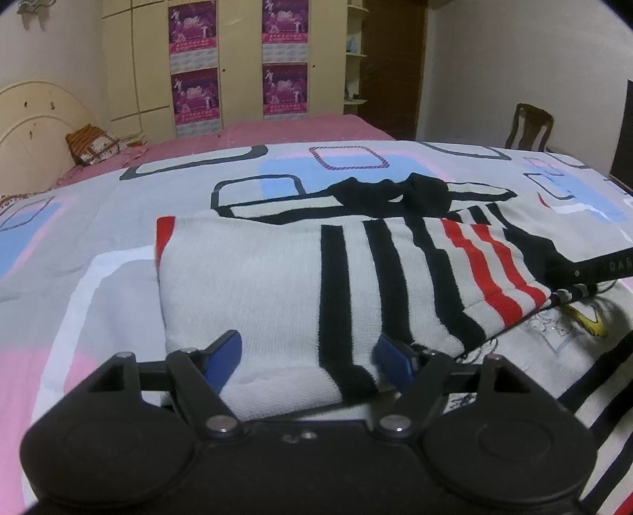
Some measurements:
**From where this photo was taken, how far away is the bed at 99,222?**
about 26.4 cm

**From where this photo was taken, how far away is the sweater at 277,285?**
about 17.0 cm

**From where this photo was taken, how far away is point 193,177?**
about 35.2 cm

